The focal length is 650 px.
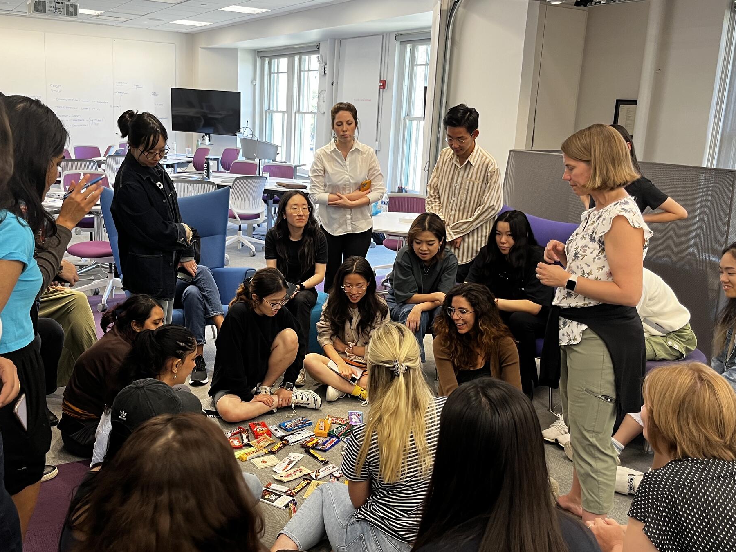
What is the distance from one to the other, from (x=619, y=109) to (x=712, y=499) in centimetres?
547

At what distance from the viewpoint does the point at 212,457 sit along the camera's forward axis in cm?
102

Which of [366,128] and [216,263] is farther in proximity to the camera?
[366,128]

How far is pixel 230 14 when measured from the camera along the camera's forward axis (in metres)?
10.3

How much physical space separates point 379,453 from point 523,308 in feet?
6.71

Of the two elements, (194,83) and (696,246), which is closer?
(696,246)

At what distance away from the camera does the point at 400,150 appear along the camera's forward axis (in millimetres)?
9408

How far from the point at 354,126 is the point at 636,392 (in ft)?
8.21

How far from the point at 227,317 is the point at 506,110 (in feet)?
12.7

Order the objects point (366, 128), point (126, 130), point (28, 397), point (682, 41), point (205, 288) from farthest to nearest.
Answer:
1. point (366, 128)
2. point (682, 41)
3. point (205, 288)
4. point (126, 130)
5. point (28, 397)

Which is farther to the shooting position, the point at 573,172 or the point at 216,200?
the point at 216,200

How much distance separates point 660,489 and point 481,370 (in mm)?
1910

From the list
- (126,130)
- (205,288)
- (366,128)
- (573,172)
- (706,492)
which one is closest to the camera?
(706,492)

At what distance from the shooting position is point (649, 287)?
128 inches

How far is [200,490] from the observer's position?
100cm

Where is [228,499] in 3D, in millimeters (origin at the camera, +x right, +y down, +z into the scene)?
(-222, 354, 1018)

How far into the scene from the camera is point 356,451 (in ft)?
6.42

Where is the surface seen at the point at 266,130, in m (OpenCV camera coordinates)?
(-2.07, -2.97, 13.08)

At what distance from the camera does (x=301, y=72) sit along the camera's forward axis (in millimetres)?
11693

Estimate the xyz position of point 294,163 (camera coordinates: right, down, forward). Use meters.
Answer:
(-1.34, -2.05, 11.72)

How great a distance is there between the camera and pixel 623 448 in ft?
10.5

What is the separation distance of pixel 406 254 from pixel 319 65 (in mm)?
7440

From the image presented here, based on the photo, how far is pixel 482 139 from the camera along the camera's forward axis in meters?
6.38
